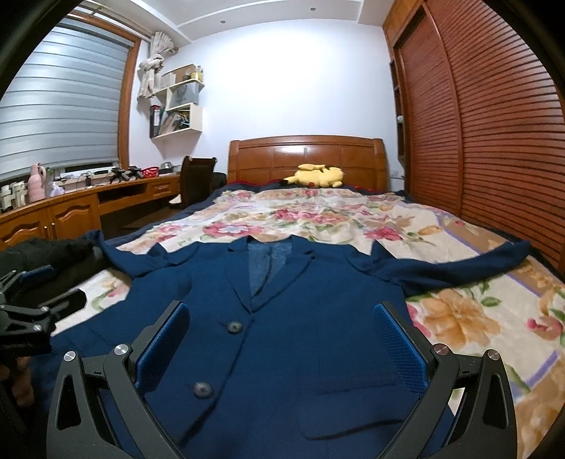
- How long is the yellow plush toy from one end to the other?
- 0.38 meters
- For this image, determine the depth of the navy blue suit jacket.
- 0.24 meters
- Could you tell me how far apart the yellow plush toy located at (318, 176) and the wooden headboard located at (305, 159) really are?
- 0.27 meters
